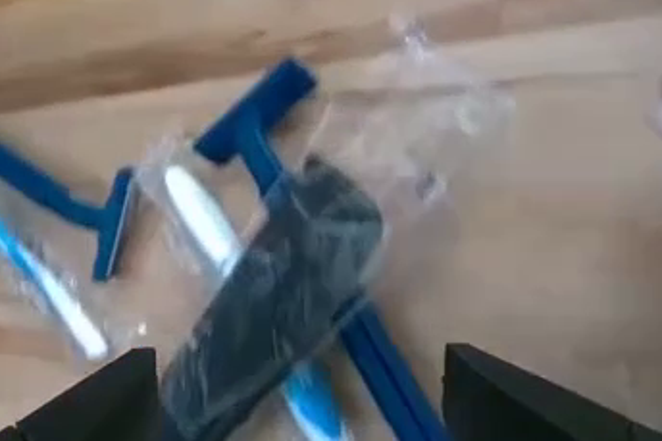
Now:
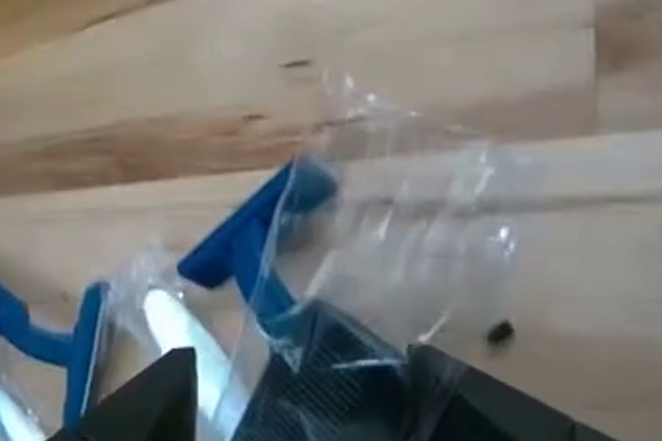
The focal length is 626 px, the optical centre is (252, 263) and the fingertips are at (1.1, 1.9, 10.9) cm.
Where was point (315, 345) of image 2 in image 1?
[313, 191]
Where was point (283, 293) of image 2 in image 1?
[277, 164]
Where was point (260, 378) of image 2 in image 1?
[260, 230]
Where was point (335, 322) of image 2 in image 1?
[329, 171]
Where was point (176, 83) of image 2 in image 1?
[199, 8]
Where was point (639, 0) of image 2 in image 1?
out of view
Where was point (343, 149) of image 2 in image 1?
[323, 55]
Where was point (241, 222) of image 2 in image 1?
[243, 109]
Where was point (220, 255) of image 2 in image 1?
[228, 135]
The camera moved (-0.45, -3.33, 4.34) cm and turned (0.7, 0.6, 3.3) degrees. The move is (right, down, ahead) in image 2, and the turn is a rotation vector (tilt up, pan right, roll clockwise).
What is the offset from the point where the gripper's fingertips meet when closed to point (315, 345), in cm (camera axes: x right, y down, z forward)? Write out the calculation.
Match in image 1: (313, 191)
Lens distortion: small
Without the rotation = (313, 191) rotated by (-0.7, -0.6, -3.3) degrees = (302, 196)
Parallax in y = 196 - 345 = -149 px
Pixels from centre = 196 - 263 = -67 px
Depth = (focal length × move down - pixels from centre × move ahead) / parallax = (626 × (-3.33) - (-67) × 4.34) / (-149) = (-2084.58 - (-290.78)) / (-149) = -1793.8 / (-149) = 12.0 cm
Right of the camera = (x - centre x) × depth / focal length = (315 - 252) × 12.0 / 626 = 1.2 cm
Down from the camera = (y - centre y) × depth / focal length = (345 - 263) × 12.0 / 626 = 1.6 cm
Offset = (right, down, depth) - fingertips = (1.2, 1.6, 12.0) - (1.1, 1.9, 10.9) = (0.1, -0.3, 1.1) cm
Between the fingers? maybe
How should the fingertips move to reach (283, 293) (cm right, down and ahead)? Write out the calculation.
Match in image 1: (277, 164)
Lens distortion: small
Without the rotation = (277, 164) rotated by (-0.7, -0.6, -3.3) degrees = (265, 171)
Parallax in y = 171 - 293 = -122 px
Pixels from centre = 171 - 263 = -92 px
Depth = (focal length × move down - pixels from centre × move ahead) / parallax = (626 × (-3.33) - (-92) × 4.34) / (-122) = (-2084.58 - (-399.28)) / (-122) = -1685.3 / (-122) = 13.8 cm
Right of the camera = (x - centre x) × depth / focal length = (283 - 252) × 13.8 / 626 = 0.7 cm
Down from the camera = (y - centre y) × depth / focal length = (293 - 263) × 13.8 / 626 = 0.7 cm
Offset = (right, down, depth) - fingertips = (0.7, 0.7, 13.8) - (1.1, 1.9, 10.9) = (-0.4, -1.2, 2.9) cm
Between the fingers? no
